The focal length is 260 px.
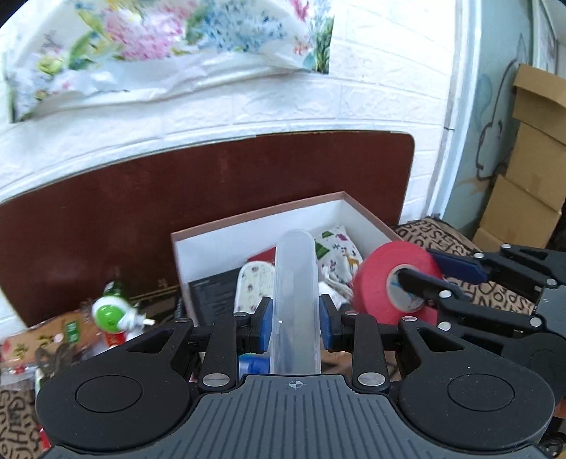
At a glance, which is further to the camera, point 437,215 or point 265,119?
point 437,215

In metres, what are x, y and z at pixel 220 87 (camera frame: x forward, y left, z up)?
(0.316, 0.104, 0.216)

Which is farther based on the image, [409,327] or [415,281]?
[415,281]

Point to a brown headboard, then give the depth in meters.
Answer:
(142,212), 0.326 meters

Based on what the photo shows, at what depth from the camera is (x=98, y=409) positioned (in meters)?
0.038

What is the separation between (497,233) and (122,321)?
1393 mm

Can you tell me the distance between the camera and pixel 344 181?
47.6cm

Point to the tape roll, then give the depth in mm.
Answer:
(386, 279), 175 mm

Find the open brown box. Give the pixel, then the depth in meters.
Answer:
(212, 237), 0.390 meters

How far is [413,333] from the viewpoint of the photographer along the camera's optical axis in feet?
0.271

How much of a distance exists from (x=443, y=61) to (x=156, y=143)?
2.267 feet

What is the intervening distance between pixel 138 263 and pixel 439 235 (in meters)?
0.651

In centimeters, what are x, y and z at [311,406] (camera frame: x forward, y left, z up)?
(5.0, -0.4, -3.6)

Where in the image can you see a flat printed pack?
[39, 339]

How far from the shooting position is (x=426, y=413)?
1.69 inches

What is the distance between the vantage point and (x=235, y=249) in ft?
1.382

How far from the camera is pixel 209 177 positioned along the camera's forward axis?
1.159 feet

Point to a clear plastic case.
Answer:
(295, 293)

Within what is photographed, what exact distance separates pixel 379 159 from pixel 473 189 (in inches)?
27.57

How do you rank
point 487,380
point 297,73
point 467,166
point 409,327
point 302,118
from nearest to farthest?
point 487,380 → point 409,327 → point 297,73 → point 302,118 → point 467,166

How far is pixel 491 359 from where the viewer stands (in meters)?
0.055

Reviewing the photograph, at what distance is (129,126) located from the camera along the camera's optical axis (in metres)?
0.278
